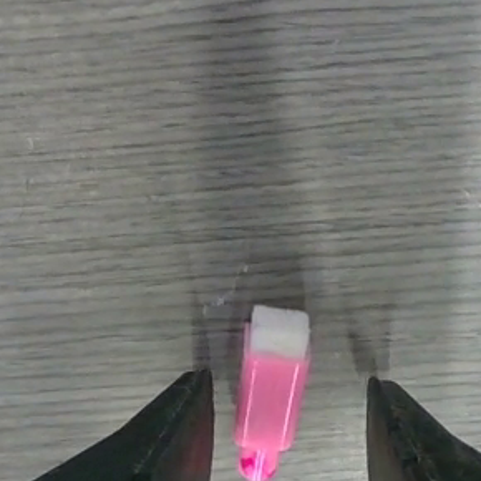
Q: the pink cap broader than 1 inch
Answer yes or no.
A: No.
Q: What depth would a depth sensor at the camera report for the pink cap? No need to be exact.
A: Roughly 5 inches.
